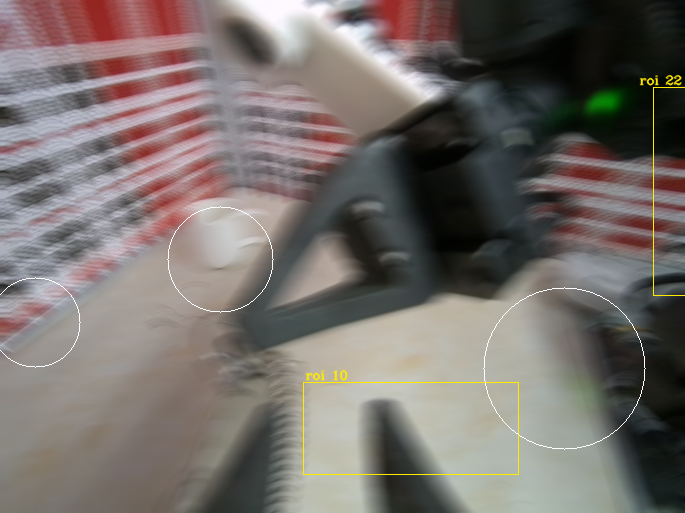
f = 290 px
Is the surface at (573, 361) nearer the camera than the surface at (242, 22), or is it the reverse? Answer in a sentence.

Depth-wise, of the surface at (573, 361) and the surface at (242, 22), the nearer is the surface at (242, 22).

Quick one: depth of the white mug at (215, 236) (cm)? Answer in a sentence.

The estimated depth of the white mug at (215, 236) from the camera is 45.1 cm.

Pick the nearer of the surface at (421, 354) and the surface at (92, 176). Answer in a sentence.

The surface at (421, 354) and the surface at (92, 176) differ in depth, and the closer of them is the surface at (421, 354).

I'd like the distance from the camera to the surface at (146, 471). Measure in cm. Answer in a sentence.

Relative to the camera, the surface at (146, 471) sits at a depth of 27.6 cm.

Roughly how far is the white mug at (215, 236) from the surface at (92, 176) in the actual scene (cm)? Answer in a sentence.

Taking depth into account, the white mug at (215, 236) and the surface at (92, 176) are 24.0 cm apart.

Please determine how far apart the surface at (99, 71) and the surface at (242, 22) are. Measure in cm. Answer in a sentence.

The real-world distance between the surface at (99, 71) and the surface at (242, 22) is approximately 51.4 cm.

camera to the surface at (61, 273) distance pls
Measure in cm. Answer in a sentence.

The surface at (61, 273) has a depth from the camera of 45.8 cm.

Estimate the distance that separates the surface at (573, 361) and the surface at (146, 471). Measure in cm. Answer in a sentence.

The surface at (573, 361) and the surface at (146, 471) are 50.8 cm apart.

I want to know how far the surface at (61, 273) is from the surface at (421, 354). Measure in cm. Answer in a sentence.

The surface at (61, 273) and the surface at (421, 354) sit about 58.8 cm from each other.

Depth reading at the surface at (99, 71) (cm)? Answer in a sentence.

Relative to the camera, the surface at (99, 71) sits at a depth of 42.9 cm.

